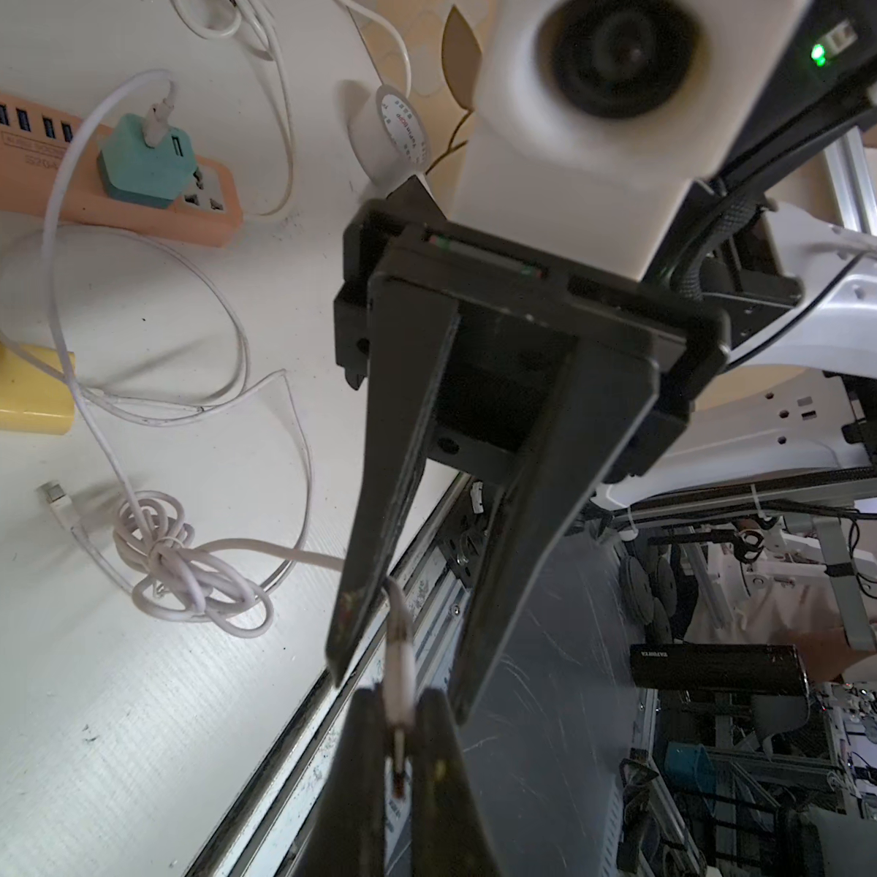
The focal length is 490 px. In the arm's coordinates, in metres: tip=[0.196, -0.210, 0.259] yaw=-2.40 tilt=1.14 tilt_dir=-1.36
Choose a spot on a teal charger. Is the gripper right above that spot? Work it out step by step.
Teal charger: pixel (145, 175)
Where the gripper would land: (43, 693)
Error right in the image ~ -0.032 m (measured in the arm's xy plane; from this camera angle, the point appears right of the landing spot)
Error up in the image ~ 0.258 m
Image right, in the arm's axes = (cos(yaw), sin(yaw)) = (cos(-2.40), sin(-2.40)) = (-0.737, -0.675)
Image up, in the arm's axes = (-sin(yaw), cos(yaw)) = (0.675, -0.737)
Move = error right * image right + error up * image up = -0.032 * (-0.737, -0.675) + 0.258 * (0.675, -0.737) = (0.198, -0.169) m
New position = tip + move = (0.196, -0.210) + (0.198, -0.169) = (0.394, -0.379) m
Distance to move = sqrt(0.198**2 + (-0.169)**2) = 0.260 m
Lined up (within 0.02 m)? 0.260 >= 0.02, so no
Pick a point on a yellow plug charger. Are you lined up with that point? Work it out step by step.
Yellow plug charger: pixel (23, 400)
Where the gripper would land: (43, 693)
Error right in the image ~ -0.049 m
Error up in the image ~ 0.126 m
Image right, in the arm's axes = (cos(yaw), sin(yaw)) = (cos(-2.40), sin(-2.40)) = (-0.737, -0.675)
Image up, in the arm's axes = (-sin(yaw), cos(yaw)) = (0.675, -0.737)
Move = error right * image right + error up * image up = -0.049 * (-0.737, -0.675) + 0.126 * (0.675, -0.737) = (0.121, -0.060) m
New position = tip + move = (0.196, -0.210) + (0.121, -0.060) = (0.317, -0.270) m
Distance to move = sqrt(0.121**2 + (-0.060)**2) = 0.135 m
Lined up (within 0.02 m)? 0.135 >= 0.02, so no
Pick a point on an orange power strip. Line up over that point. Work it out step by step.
Orange power strip: pixel (14, 135)
Where the gripper would land: (43, 693)
Error right in the image ~ -0.090 m
Error up in the image ~ 0.259 m
Image right, in the arm's axes = (cos(yaw), sin(yaw)) = (cos(-2.40), sin(-2.40)) = (-0.737, -0.675)
Image up, in the arm's axes = (-sin(yaw), cos(yaw)) = (0.675, -0.737)
Move = error right * image right + error up * image up = -0.090 * (-0.737, -0.675) + 0.259 * (0.675, -0.737) = (0.241, -0.130) m
New position = tip + move = (0.196, -0.210) + (0.241, -0.130) = (0.437, -0.340) m
Distance to move = sqrt(0.241**2 + (-0.130)**2) = 0.274 m
Already lined up (within 0.02 m)? 0.274 >= 0.02, so no
